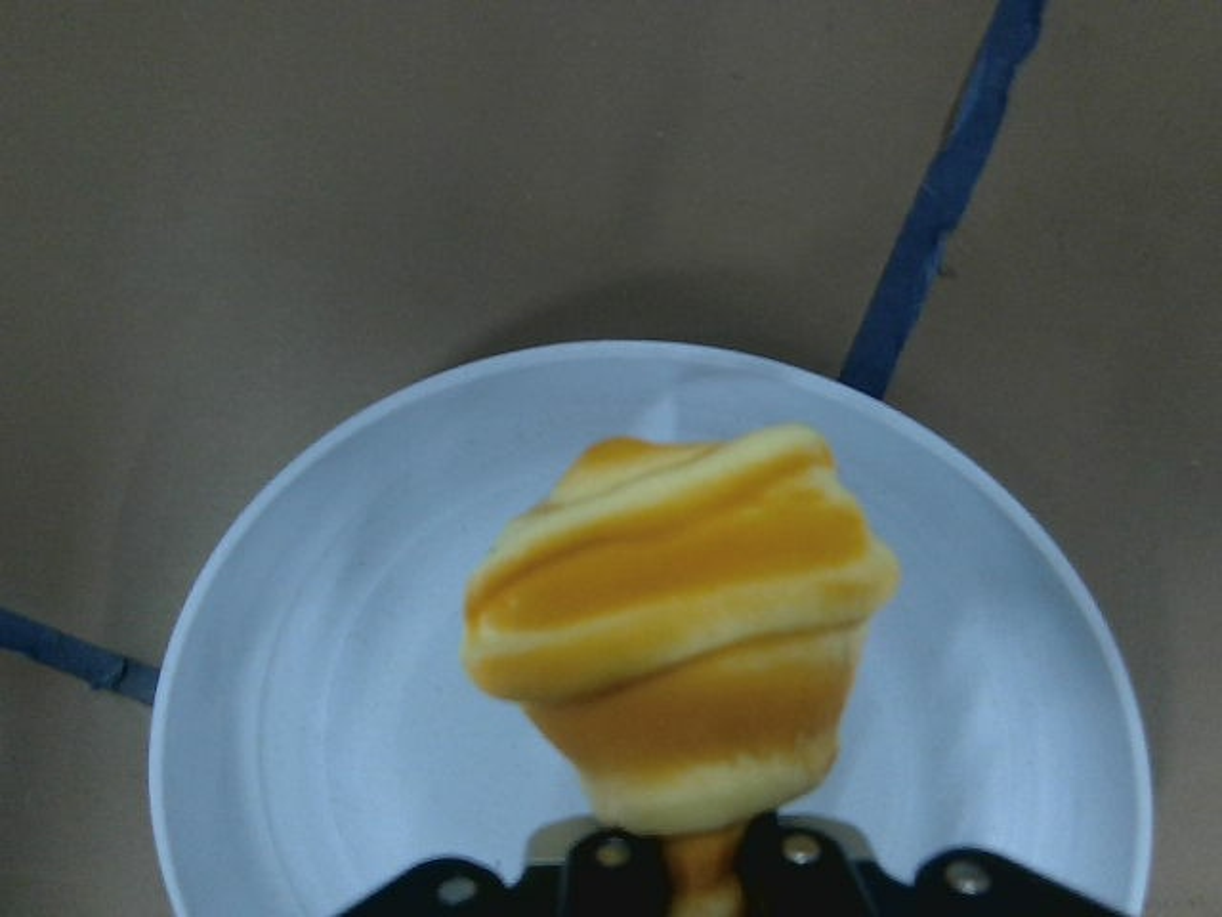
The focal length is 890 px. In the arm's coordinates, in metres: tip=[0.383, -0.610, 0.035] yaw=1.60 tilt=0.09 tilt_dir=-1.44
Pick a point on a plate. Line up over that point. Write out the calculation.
Plate: at (329, 753)
Spot straight below the gripper: (684, 693)
Gap right in the picture ≈ -0.080 m
Gap up in the picture ≈ -0.013 m
Picture right, in the arm's axes = (cos(yaw), sin(yaw)) = (cos(1.60), sin(1.60)) = (-0.029, 1.000)
Picture up, in the arm's axes = (-sin(yaw), cos(yaw)) = (-1.000, -0.029)
Move = gap right · picture right + gap up · picture up = -0.080 · (-0.029, 1.000) + (-0.013) · (-1.000, -0.029) = (0.015, -0.080) m
Goal = tip + move = (0.383, -0.610) + (0.015, -0.080) = (0.398, -0.690) m
Length of the move = √(0.015² + (-0.080)²) = 0.081 m
Already lined up (within 0.02 m)? 0.081 ≥ 0.02, so no
